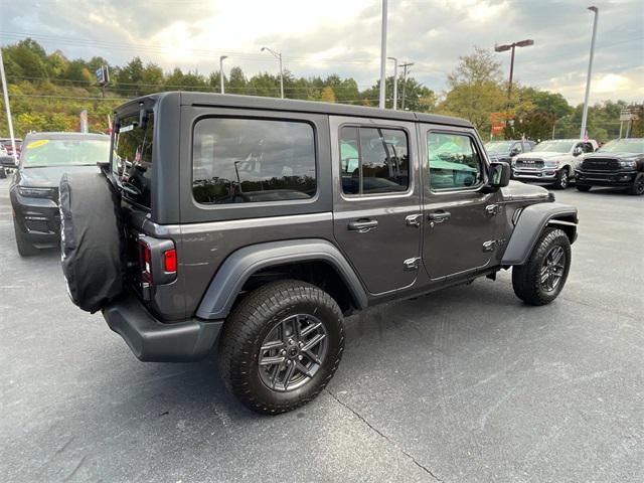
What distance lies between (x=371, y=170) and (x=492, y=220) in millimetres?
1480

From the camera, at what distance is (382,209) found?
286 centimetres

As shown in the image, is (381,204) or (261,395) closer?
(261,395)

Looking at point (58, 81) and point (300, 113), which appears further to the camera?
point (58, 81)

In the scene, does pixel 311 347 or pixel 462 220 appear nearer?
pixel 311 347

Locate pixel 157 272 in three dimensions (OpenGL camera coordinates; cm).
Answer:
(-83, -16, -206)

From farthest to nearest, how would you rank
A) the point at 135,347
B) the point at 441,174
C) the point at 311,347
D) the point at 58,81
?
the point at 58,81 > the point at 441,174 > the point at 311,347 > the point at 135,347

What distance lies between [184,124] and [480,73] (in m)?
33.9

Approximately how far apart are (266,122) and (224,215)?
0.61 metres

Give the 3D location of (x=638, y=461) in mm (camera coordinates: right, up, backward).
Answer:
(1656, -1151, -2133)

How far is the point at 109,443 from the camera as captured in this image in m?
2.25

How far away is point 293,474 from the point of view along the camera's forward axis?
2.06 metres

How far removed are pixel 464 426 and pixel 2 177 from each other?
851 inches

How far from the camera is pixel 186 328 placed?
2180mm

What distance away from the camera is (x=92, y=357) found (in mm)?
3164

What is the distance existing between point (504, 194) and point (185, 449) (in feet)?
10.8

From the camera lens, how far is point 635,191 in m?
13.1

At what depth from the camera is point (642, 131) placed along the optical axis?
4275 cm

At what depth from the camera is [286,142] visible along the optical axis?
247 centimetres

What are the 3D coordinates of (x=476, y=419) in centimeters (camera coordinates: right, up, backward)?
(93, -107, -246)

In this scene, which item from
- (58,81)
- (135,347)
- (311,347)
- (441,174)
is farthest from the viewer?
(58,81)

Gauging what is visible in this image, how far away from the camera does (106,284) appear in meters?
2.28

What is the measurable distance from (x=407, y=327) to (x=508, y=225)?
1369 mm
